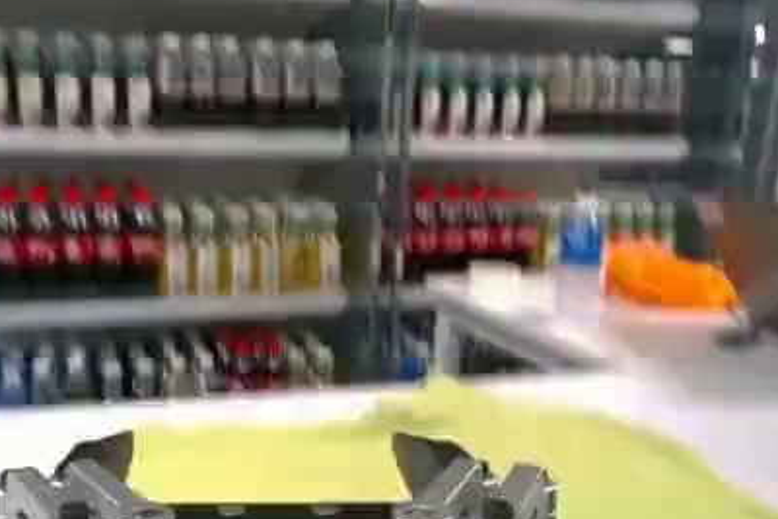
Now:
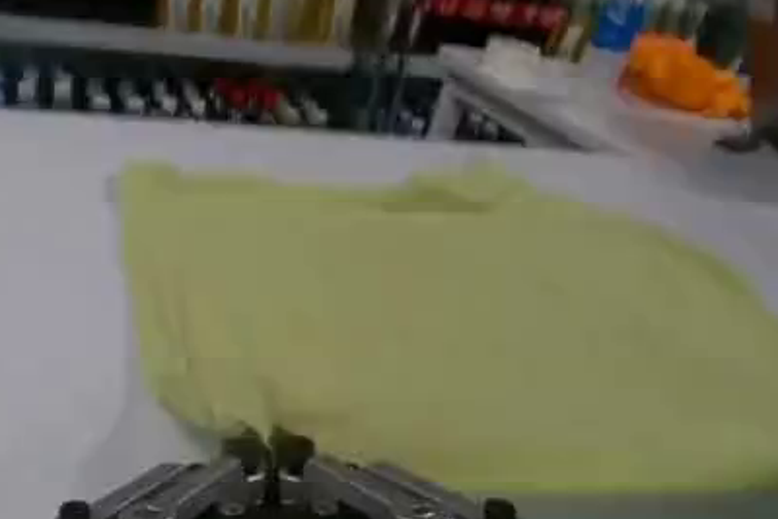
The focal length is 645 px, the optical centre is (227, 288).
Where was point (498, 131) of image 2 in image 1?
[498, 350]
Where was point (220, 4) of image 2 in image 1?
[216, 270]
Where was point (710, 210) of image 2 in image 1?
[720, 419]
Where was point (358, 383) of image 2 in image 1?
out of view
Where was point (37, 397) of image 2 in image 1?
out of view
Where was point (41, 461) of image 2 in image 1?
out of view
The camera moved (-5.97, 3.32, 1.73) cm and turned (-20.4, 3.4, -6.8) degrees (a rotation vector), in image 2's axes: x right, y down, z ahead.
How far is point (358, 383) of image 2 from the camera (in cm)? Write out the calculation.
In image 1: out of view, so can't triangulate
Depth: about 35.3 cm
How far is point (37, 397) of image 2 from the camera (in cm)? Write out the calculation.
In image 1: out of view, so can't triangulate
Depth: about 32.1 cm
